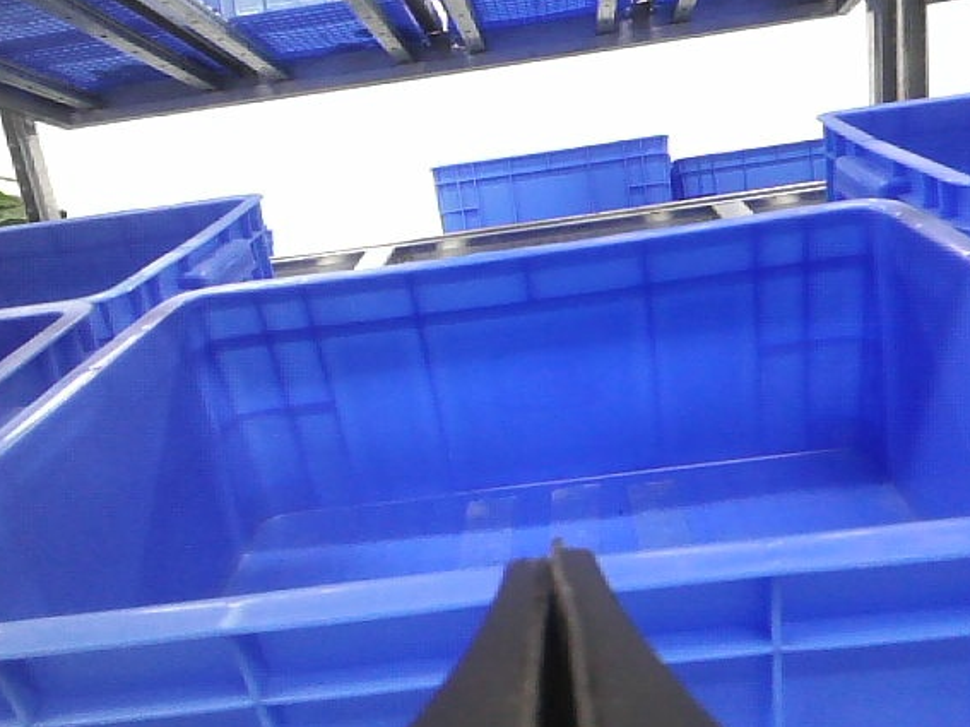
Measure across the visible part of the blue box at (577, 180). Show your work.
Actual size ≈ 42.7 cm
Opposite edges: (439, 200), (669, 168)
Size in the image = √((669 − 439)² + (200 − 168)²) = 232 px
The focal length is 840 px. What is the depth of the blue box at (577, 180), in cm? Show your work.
Depth = focal length × actual size / size in the image = 840 × 42.7 / 232 = 154.6 cm
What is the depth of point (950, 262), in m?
0.40
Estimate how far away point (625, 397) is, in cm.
53.1
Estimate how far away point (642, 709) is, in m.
0.08
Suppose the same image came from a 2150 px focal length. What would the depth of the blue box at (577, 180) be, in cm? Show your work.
Depth = focal length × actual size / size in the image = 2150 × 42.7 / 232 = 395.7 cm
